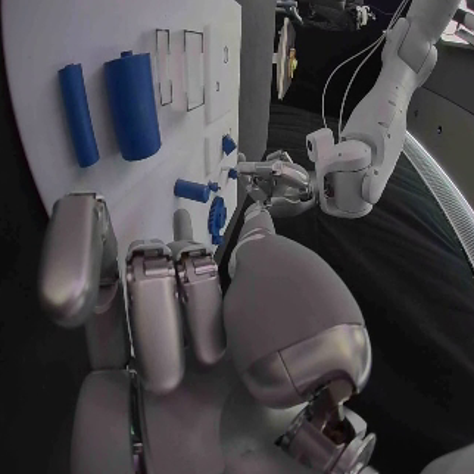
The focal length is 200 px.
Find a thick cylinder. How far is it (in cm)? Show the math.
Pixel: (128, 80)
Edge pixels: (125, 52), (140, 160)
Size in the image = √((140 − 125)² + (160 − 52)²) = 109 px
True size ≈ 6.0 cm
Distance from the camera = focal length × true size / size in the image = 200 × 6.0 / 109 = 11.0 cm
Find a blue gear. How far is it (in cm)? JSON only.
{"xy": [217, 214], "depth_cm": 35.4}
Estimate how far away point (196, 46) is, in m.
0.177
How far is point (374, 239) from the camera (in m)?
1.010
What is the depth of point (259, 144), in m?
0.696
